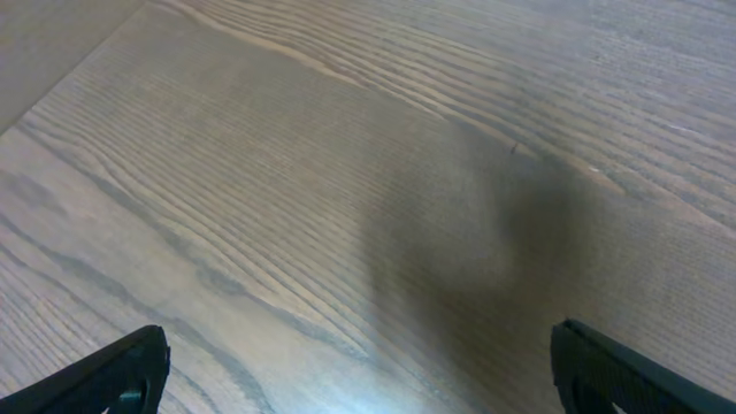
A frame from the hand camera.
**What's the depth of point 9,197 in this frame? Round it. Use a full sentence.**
The distance between the lens and point 9,197 is 33 cm.

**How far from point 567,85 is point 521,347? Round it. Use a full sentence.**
The segment joining point 521,347 and point 567,85 has a length of 21 cm.

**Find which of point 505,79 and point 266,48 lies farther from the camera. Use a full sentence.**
In this photo, of point 505,79 and point 266,48, the more distant one is point 266,48.

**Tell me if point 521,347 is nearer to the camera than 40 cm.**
yes

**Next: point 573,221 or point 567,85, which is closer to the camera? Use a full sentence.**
Measured from the camera, the closer of point 573,221 and point 567,85 is point 573,221.

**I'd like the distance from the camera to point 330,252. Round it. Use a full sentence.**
The camera is separated from point 330,252 by 27 cm.

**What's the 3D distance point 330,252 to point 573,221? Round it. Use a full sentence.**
The distance from point 330,252 to point 573,221 is 17 cm.

